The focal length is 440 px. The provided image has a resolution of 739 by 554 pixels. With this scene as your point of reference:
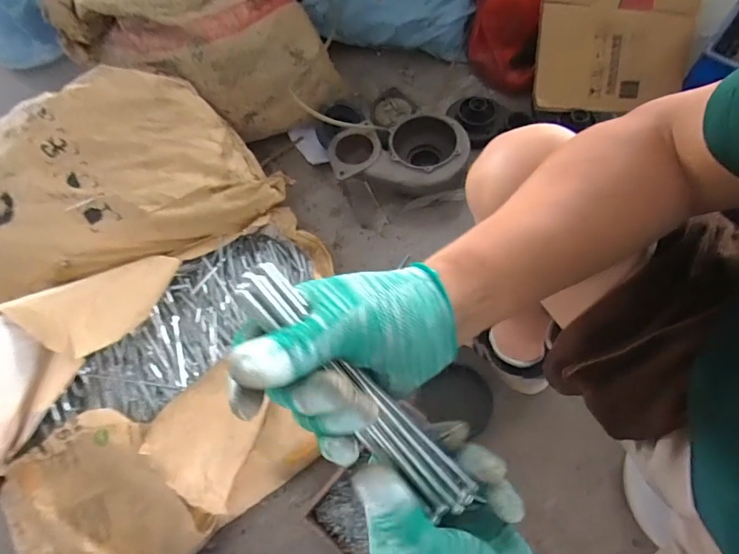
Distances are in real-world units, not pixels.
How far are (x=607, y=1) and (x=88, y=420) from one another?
1.23 meters

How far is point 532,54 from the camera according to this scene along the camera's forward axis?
1006 millimetres

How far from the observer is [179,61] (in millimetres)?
866

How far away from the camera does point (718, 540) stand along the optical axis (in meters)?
0.30

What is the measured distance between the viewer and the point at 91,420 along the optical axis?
2.423 ft

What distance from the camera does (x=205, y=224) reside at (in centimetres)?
86.5

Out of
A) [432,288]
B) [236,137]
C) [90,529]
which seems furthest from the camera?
[236,137]

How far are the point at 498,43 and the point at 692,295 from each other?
3.012 ft

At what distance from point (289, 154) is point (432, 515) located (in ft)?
3.00

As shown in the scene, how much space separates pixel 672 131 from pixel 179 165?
0.79m

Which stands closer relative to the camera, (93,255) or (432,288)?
(432,288)

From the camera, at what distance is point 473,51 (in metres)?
1.06

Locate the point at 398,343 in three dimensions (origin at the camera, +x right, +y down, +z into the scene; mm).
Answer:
(18, 38, 253)

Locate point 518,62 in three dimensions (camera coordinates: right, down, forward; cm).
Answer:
(35.5, -50.7, 102.1)

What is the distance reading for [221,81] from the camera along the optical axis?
901 mm

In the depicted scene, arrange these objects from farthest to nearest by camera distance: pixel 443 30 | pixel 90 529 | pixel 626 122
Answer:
pixel 443 30
pixel 90 529
pixel 626 122

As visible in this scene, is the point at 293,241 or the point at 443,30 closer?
the point at 293,241

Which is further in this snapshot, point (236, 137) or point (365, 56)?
point (365, 56)

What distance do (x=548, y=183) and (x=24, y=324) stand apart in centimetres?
77.3

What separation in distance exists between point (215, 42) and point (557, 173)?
782mm

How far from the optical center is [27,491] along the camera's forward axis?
2.388 feet

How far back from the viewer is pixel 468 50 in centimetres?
106.8

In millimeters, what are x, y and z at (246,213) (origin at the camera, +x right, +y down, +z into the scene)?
(-234, -124, 883)
